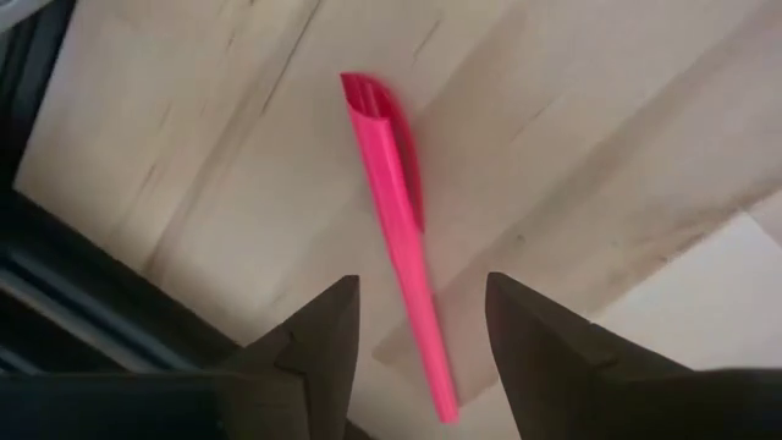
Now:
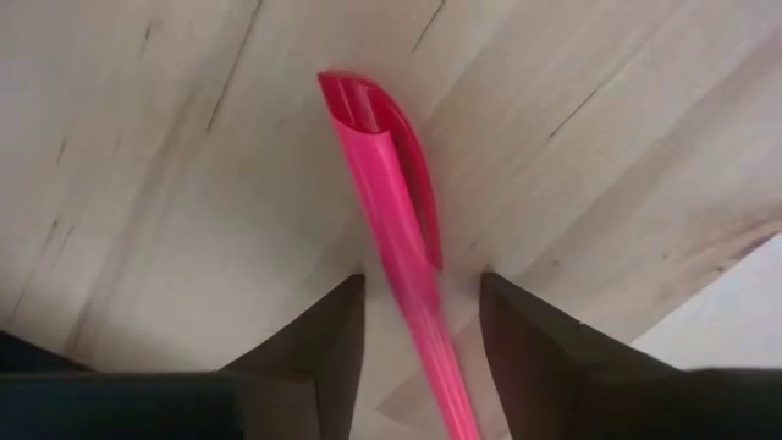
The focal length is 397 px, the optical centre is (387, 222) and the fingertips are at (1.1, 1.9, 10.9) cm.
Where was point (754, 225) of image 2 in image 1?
[688, 224]
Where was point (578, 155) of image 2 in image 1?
[540, 149]
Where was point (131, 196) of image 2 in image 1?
[202, 158]
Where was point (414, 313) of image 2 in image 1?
[403, 272]
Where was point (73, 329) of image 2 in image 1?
[150, 256]
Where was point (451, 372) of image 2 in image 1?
[432, 328]
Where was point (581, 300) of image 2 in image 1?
[543, 273]
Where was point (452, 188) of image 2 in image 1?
[439, 166]
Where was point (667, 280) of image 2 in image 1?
[618, 265]
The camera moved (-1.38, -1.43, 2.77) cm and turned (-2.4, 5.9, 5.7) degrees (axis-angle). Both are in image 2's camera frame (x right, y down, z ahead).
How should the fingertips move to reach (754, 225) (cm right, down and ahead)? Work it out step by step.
Match in image 1: (688, 224)
Lens distortion: small
With the camera's turn undone = (688, 224) rotated by (2.4, -5.9, -5.7) degrees = (627, 182)
Disparity in x = 627 - 754 = -127 px
Pixels from centre = 627 - 387 = 240 px
Depth = (focal length * move right - pixels from centre * move ahead) / disparity = (397 * (-1.38) - 240 * 2.77) / (-127) = (-547.86 - 664.8) / (-127) = -1212.66 / (-127) = 9.5 cm
Right of the camera: about 9.0 cm
Down from the camera: about 0.1 cm
From the fingertips = (right, down, depth) - fingertips = (9.0, 0.1, 9.5) - (1.1, 1.9, 10.9) = (7.9, -1.8, -1.4) cm
Is that point where the fingertips would close? no
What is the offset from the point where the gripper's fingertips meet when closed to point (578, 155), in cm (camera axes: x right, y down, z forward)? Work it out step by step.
Match in image 1: (540, 149)
Lens distortion: small
With the camera's turn undone = (540, 149) rotated by (2.4, -5.9, -5.7) degrees = (487, 122)
Disparity in x = 487 - 578 = -91 px
Pixels from centre = 487 - 387 = 100 px
Depth = (focal length * move right - pixels from centre * move ahead) / disparity = (397 * (-1.38) - 100 * 2.77) / (-91) = (-547.86 - 277) / (-91) = -824.86 / (-91) = 9.1 cm
Right of the camera = (x - centre x) * depth / focal length = (578 - 387) * 9.1 / 397 = 4.4 cm
Down from the camera = (y - centre y) * depth / focal length = (155 - 222) * 9.1 / 397 = -1.5 cm
From the fingertips = (right, down, depth) - fingertips = (4.4, -1.5, 9.1) - (1.1, 1.9, 10.9) = (3.3, -3.4, -1.8) cm
Is that point where the fingertips would close? no
